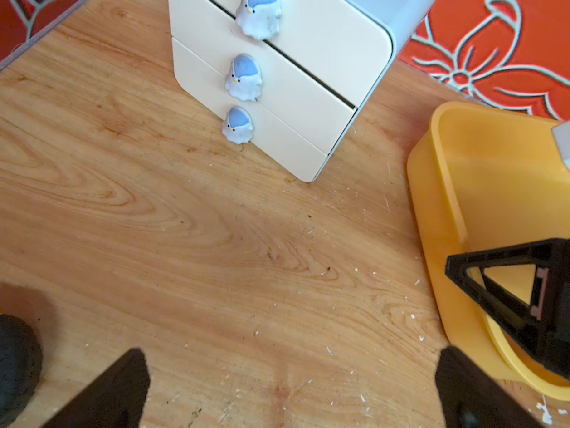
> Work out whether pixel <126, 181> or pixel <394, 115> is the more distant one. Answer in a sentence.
Pixel <394, 115> sits farther back.
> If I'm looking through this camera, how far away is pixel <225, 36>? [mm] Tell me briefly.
227 millimetres or so.
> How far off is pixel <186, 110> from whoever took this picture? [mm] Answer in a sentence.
I'd say 304 millimetres.
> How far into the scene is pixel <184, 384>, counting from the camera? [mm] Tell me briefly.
Close to 219 millimetres.
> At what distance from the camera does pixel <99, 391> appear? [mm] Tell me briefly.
Somewhere near 80 millimetres.
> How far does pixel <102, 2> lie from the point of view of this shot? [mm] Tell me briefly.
330 millimetres or so.
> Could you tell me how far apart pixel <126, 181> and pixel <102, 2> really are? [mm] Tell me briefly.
Roughly 220 millimetres.
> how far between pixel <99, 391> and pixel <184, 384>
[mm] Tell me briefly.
~156 millimetres
